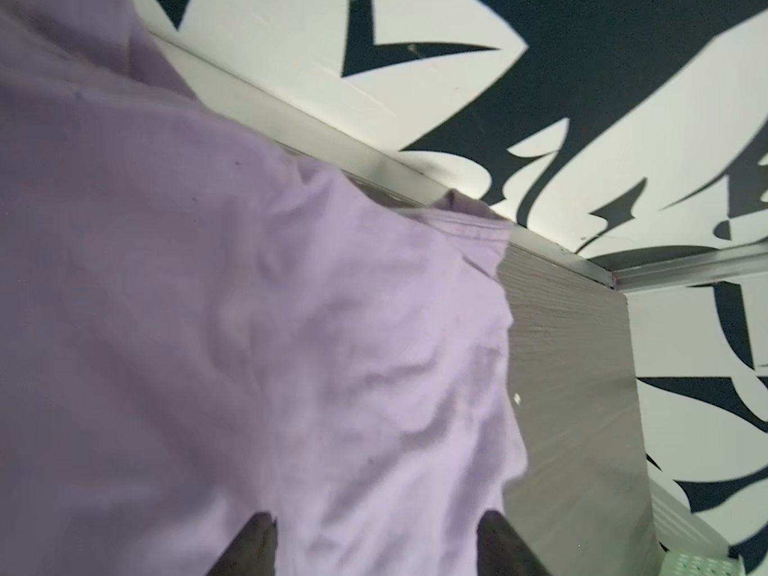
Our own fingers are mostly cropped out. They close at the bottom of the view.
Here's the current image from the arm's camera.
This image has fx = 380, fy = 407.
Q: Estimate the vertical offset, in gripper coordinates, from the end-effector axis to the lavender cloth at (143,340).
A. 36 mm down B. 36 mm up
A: B. 36 mm up
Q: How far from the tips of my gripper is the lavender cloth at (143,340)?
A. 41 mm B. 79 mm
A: B. 79 mm
